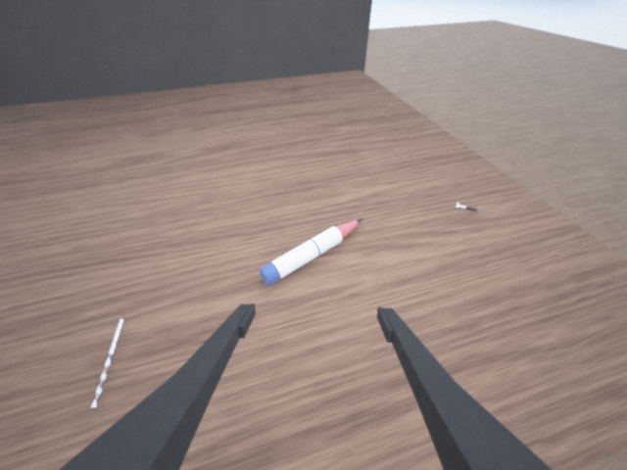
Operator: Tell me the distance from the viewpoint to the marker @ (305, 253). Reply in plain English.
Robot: Close to 0.248 metres.
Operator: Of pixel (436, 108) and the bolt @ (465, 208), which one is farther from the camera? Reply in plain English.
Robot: Probably pixel (436, 108).
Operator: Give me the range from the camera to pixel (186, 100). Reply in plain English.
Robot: Around 0.554 metres.
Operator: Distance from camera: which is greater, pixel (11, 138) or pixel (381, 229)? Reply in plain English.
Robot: Pixel (11, 138) is the more distant one.
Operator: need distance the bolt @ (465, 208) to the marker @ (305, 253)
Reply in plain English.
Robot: About 0.197 metres, straight-line.
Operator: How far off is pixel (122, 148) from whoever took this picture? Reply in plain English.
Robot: It's about 0.419 metres away.
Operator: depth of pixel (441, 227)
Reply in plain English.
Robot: Pixel (441, 227) sits about 0.292 metres away.
